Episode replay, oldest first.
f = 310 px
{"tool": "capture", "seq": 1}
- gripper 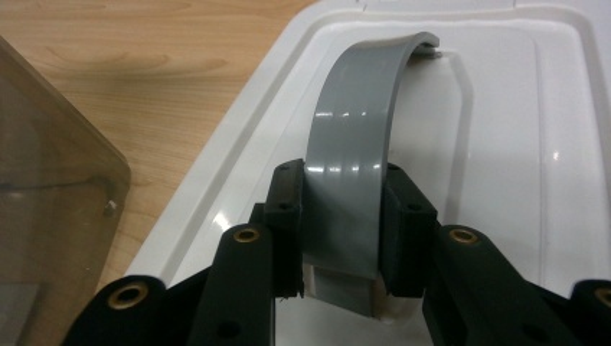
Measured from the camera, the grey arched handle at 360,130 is 4 in away.
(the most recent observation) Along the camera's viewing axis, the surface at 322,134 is 4 in out.
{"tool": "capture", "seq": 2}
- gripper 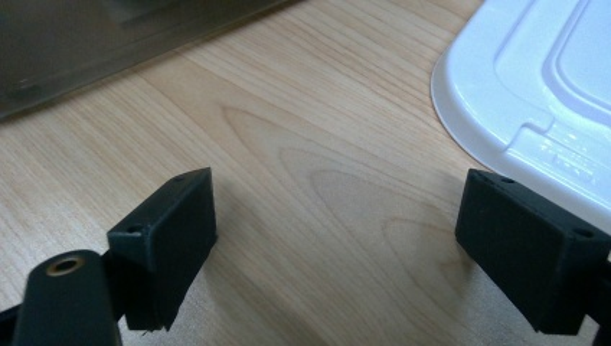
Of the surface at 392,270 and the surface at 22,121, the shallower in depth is the surface at 392,270.
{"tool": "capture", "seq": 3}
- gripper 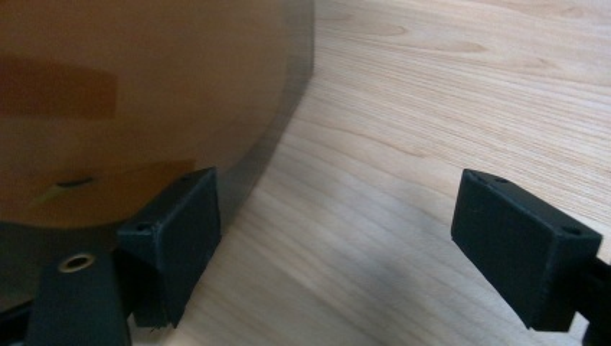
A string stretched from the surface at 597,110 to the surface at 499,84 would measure 2 in.
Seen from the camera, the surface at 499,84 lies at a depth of 7 in.
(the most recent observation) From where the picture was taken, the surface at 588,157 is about 6 in away.
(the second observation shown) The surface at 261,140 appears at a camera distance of 5 in.
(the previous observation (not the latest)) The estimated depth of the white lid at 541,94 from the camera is 5 in.
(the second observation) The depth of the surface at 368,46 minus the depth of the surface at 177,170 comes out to 1 in.
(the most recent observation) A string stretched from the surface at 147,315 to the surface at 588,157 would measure 7 in.
